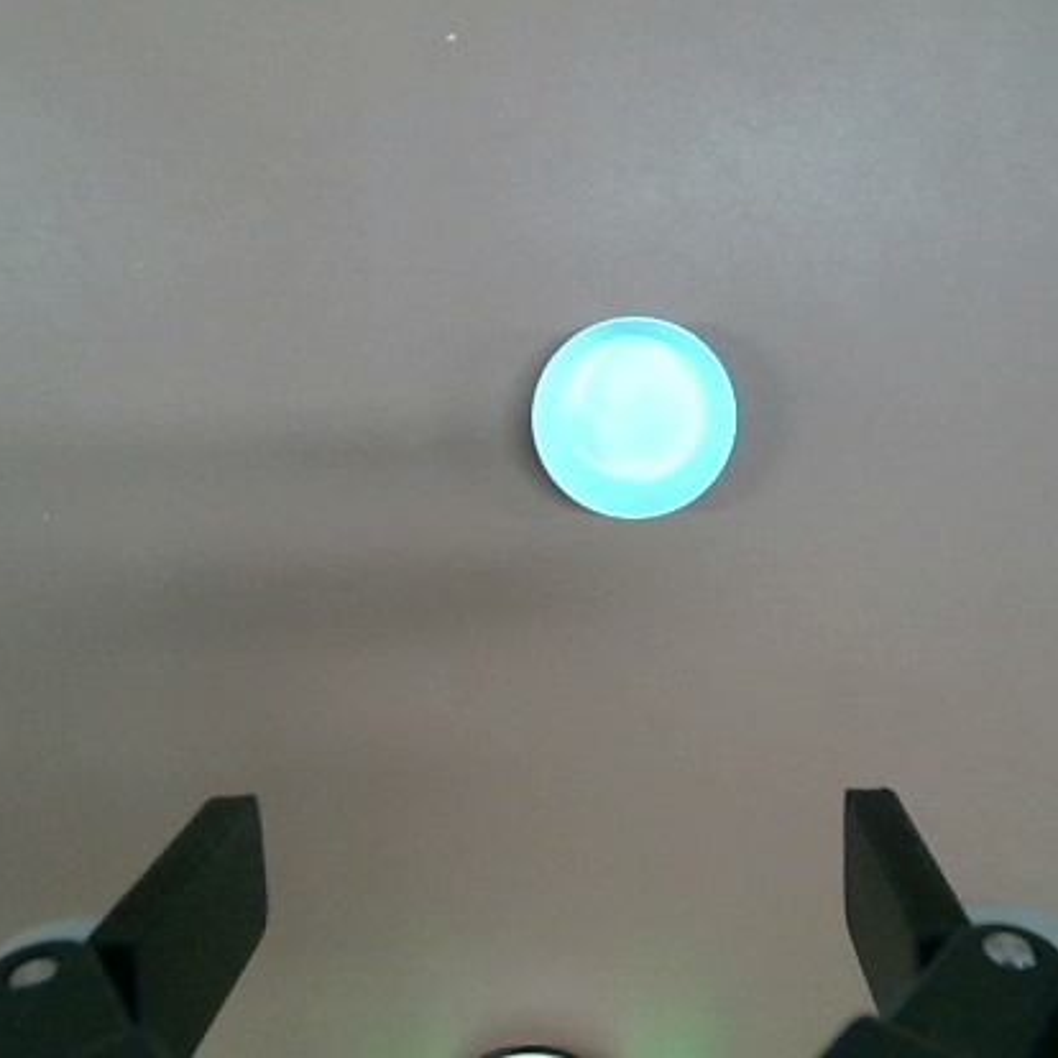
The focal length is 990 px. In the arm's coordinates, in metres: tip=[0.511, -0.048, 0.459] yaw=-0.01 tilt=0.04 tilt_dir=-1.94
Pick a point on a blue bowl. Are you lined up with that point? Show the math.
Blue bowl: pixel (632, 394)
Where the gripper would land: (605, 433)
Gap right in the picture ≈ 0.017 m
Gap up in the picture ≈ 0.024 m
Picture right, in the arm's axes = (cos(yaw), sin(yaw)) = (cos(-0.01), sin(-0.01)) = (1.000, -0.010)
Picture up, in the arm's axes = (-sin(yaw), cos(yaw)) = (0.010, 1.000)
Move = gap right · picture right + gap up · picture up = 0.017 · (1.000, -0.010) + 0.024 · (0.010, 1.000) = (0.017, 0.024) m
Goal = tip + move = (0.511, -0.048) + (0.017, 0.024) = (0.528, -0.024) m
Distance to move = √(0.017² + 0.024²) = 0.029 m
Lined up (within 0.02 m)? 0.029 ≥ 0.02, so no
